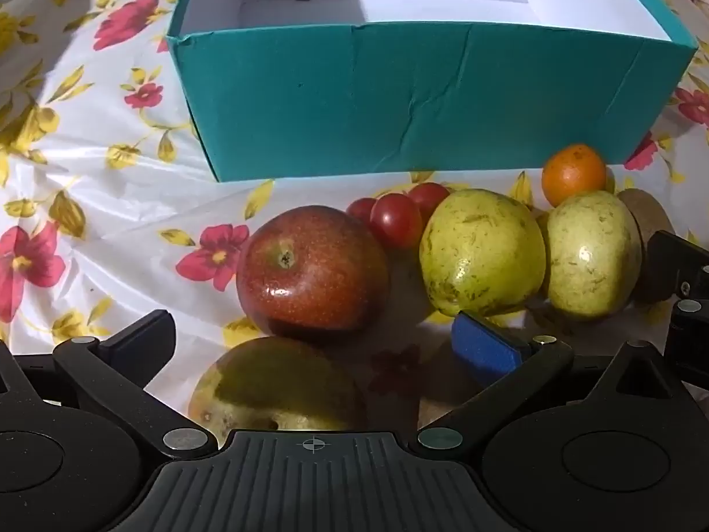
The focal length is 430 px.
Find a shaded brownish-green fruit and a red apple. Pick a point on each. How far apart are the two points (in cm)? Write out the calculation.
Shaded brownish-green fruit: pixel (274, 381), depth ≈ 14.1 cm
Red apple: pixel (312, 272), depth ≈ 16.4 cm
Difference in the image plane ≈ 3.8 cm
Depth difference = 16.4 - 14.1 = 2.3 cm
Straight-line distance = √(difference in the image plane² + depth difference²) = √(3.8² + 2.3²) = 4.4 cm
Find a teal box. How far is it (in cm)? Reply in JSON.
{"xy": [347, 29], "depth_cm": 15.9}
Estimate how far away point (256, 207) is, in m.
0.24
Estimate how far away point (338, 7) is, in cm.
34.4
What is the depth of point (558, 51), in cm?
16.5
